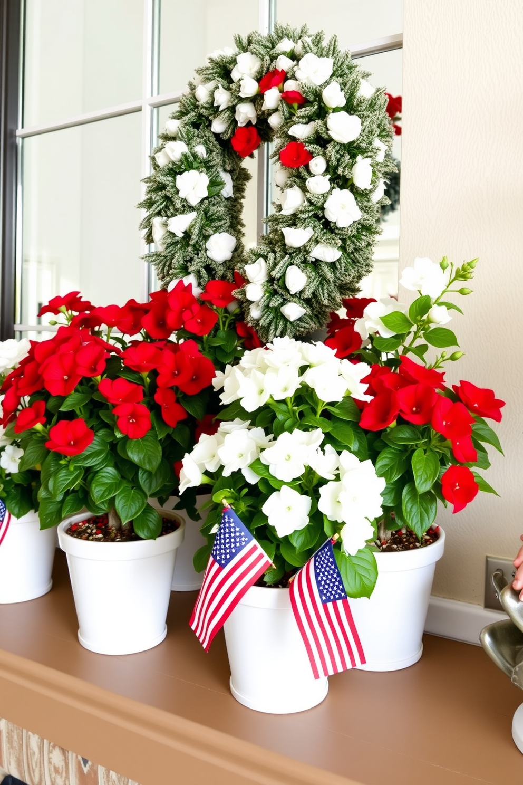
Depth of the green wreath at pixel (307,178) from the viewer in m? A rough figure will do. 1.4 m from the camera.
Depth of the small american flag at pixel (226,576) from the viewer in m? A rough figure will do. 1.1 m from the camera.
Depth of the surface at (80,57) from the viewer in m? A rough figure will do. 2.0 m from the camera.
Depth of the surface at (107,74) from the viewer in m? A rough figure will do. 2.0 m from the camera.
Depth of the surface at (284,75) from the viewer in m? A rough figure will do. 1.4 m from the camera.
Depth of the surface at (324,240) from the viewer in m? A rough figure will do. 1.4 m from the camera.
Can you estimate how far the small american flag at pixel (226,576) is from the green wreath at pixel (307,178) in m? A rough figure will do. They're about 0.6 m apart.
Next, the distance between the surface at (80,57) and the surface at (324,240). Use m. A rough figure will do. Looks like 1.0 m.
